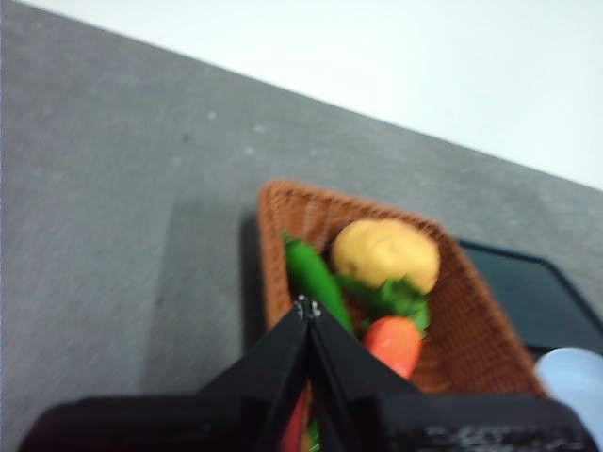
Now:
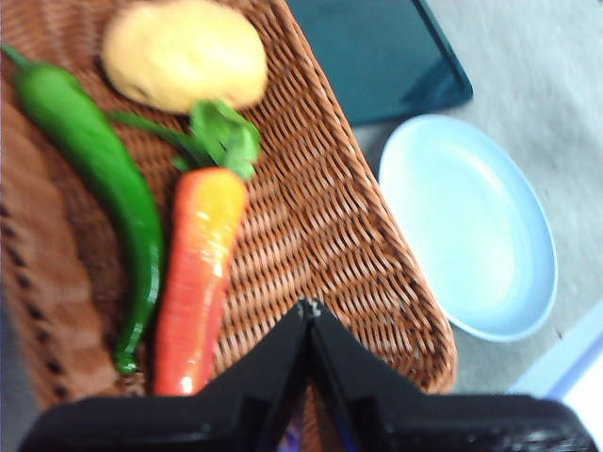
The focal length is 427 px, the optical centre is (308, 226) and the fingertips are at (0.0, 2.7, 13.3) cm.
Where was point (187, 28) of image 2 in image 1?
[392, 233]
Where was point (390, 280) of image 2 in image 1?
out of view
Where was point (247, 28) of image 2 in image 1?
[428, 242]
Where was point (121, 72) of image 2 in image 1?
[344, 254]
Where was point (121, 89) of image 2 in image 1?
[338, 268]
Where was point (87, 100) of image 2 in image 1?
[320, 264]
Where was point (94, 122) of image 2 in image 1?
[323, 275]
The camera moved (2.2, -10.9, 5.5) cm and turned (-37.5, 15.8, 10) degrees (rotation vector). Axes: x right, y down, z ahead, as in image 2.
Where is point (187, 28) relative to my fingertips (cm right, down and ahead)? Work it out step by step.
In image 1: (392, 233)
Lens distortion: small
With the camera's turn undone = (392, 233) rotated by (37.5, -15.8, -10) degrees = (245, -97)
Parallax in y = -97 - 28 = -125 px
Pixels from centre = -97 - 226 = -323 px
Depth = (focal length * move down - pixels from centre * move ahead) / parallax = (427 * (-10.9) - (-323) * 5.5) / (-125) = (-4654.3 - (-1776.5)) / (-125) = -2877.8 / (-125) = 23.0 cm
Right of the camera = (x - centre x) * depth / focal length = (187 - 308) * 23.0 / 427 = -6.5 cm
Down from the camera = (y - centre y) * depth / focal length = (28 - 226) * 23.0 / 427 = -10.7 cm
From the fingertips = (right, down, depth) - fingertips = (-6.5, -10.7, 23.0) - (0.0, 2.7, 13.3) = (-6.5, -13.4, 9.7) cm
Between the fingers? no
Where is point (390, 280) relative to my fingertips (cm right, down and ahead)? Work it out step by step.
In image 1: out of view, so can't triangulate
Estimated depth ≈ 26.2 cm
Right of the camera = (x - centre x) * depth / focal length = (390 - 308) * 26.2 / 427 = 5.0 cm
Down from the camera = (y - centre y) * depth / focal length = (280 - 226) * 26.2 / 427 = 3.3 cm
From the fingertips = (right, down, depth) - fingertips = (5.0, 3.3, 26.2) - (0.0, 2.7, 13.3) = (5.0, 0.6, 12.9) cm
Between the fingers? no
